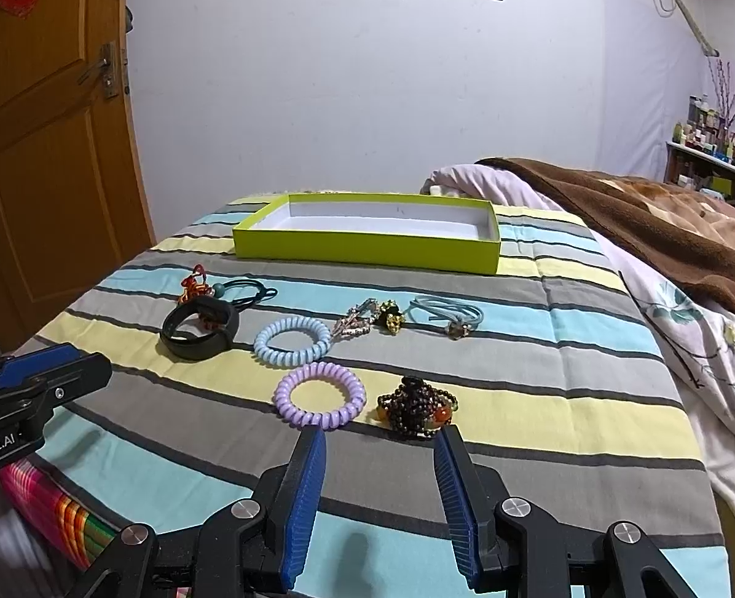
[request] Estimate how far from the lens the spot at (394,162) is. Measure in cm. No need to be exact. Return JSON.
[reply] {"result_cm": 146}
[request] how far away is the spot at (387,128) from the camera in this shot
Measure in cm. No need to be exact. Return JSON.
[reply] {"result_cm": 139}
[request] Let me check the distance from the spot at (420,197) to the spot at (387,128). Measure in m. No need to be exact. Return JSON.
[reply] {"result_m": 1.06}
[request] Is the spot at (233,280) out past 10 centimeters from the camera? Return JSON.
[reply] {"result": true}
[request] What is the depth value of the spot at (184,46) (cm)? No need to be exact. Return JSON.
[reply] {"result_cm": 105}
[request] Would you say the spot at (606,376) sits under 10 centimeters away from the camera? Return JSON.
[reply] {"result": false}
